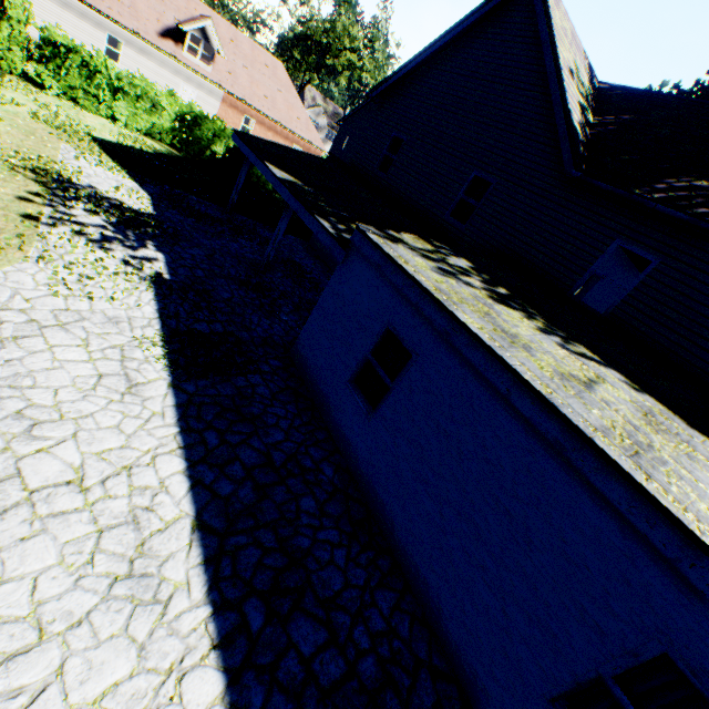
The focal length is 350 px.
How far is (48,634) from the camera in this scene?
10.1ft

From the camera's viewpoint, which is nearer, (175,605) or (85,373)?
(175,605)

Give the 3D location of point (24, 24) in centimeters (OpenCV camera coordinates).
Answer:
(-1318, -1318, 1417)

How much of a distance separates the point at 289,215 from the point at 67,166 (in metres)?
6.56

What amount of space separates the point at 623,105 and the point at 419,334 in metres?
12.5

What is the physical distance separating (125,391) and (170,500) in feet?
6.44

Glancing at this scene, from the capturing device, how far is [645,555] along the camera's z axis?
11.2ft

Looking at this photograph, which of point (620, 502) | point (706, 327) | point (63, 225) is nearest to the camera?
point (620, 502)

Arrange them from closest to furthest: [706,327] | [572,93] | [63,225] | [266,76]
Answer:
[706,327] → [63,225] → [572,93] → [266,76]

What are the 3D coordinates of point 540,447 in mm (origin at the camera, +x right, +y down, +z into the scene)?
(2208, 1101, 4219)

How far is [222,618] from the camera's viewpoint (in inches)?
150

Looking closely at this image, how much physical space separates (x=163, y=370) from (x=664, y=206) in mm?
10258

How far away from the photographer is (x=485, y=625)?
443 cm

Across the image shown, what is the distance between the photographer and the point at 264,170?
1114 cm

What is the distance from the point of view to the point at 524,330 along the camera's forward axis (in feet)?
18.5

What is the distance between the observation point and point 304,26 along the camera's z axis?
4209 centimetres

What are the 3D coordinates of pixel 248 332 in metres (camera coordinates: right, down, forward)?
(-2.54, -0.52, 8.52)

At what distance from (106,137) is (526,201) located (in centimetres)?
1640

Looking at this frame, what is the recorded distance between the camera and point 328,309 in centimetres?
775

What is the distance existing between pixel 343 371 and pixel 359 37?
47.1 m

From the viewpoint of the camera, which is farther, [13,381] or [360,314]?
[360,314]

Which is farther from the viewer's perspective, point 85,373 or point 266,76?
point 266,76

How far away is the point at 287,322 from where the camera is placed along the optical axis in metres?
9.97
